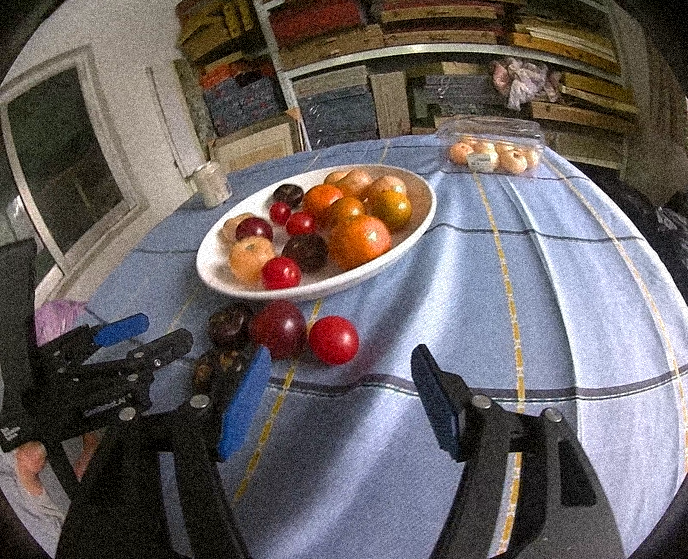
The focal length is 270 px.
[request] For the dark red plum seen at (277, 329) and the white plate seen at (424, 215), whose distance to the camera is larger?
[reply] white plate
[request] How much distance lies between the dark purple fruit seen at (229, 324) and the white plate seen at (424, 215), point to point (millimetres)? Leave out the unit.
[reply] 187
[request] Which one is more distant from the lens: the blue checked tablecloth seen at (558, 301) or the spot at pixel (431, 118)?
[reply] spot at pixel (431, 118)
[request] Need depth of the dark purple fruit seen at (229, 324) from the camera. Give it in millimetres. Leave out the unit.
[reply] 190
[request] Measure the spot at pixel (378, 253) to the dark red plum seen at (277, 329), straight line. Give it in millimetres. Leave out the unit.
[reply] 89
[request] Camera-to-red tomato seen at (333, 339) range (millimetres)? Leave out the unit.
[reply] 159
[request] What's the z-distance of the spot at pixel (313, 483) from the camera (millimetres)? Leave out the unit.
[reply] 112
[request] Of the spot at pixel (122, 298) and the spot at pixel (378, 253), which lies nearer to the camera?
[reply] spot at pixel (378, 253)
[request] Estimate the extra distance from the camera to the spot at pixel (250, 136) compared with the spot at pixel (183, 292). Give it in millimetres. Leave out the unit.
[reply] 998
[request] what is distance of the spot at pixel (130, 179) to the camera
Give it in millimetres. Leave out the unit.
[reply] 1048
